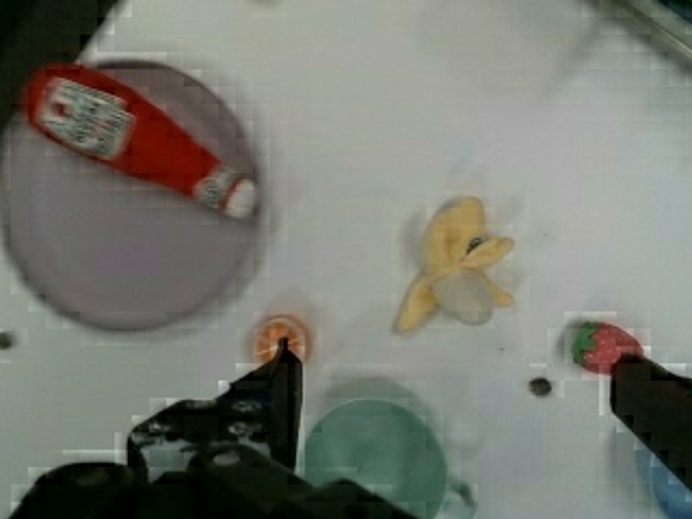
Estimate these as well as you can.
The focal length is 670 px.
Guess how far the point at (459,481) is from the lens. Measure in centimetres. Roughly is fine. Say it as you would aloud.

Sixty centimetres.

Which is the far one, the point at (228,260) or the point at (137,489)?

The point at (228,260).

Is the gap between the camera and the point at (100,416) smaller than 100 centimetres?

Yep.

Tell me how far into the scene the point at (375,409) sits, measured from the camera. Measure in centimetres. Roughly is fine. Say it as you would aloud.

Fifty-eight centimetres.

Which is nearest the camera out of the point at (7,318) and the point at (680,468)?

The point at (680,468).

